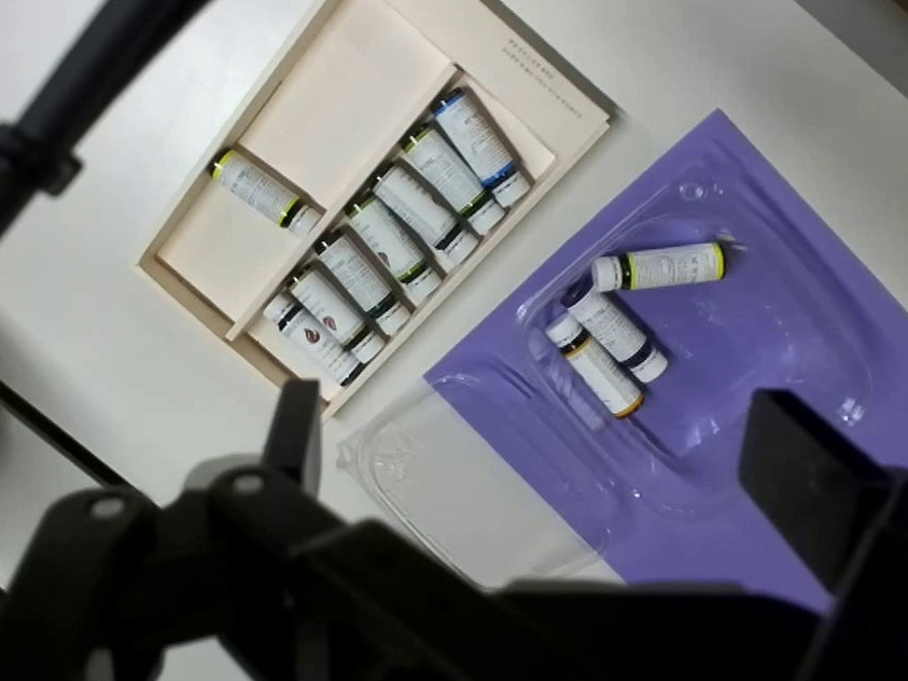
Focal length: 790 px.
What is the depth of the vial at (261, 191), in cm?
52.9
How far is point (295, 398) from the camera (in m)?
0.15
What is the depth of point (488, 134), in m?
0.50
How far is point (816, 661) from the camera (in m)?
0.07
